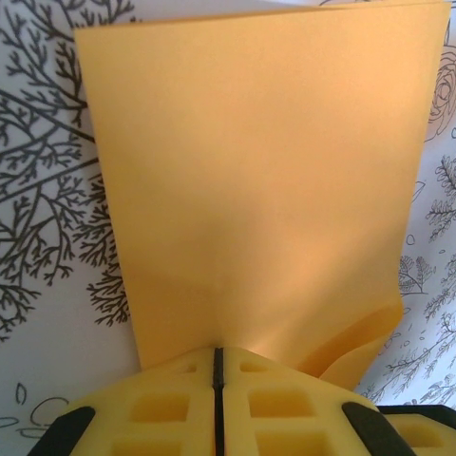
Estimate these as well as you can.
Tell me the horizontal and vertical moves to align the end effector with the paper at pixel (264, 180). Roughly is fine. 1 centimetre right, 5 centimetres up
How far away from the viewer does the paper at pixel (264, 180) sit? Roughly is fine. Around 8 centimetres
